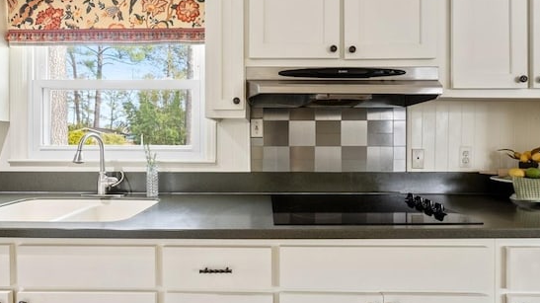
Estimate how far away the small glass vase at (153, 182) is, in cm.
179.9
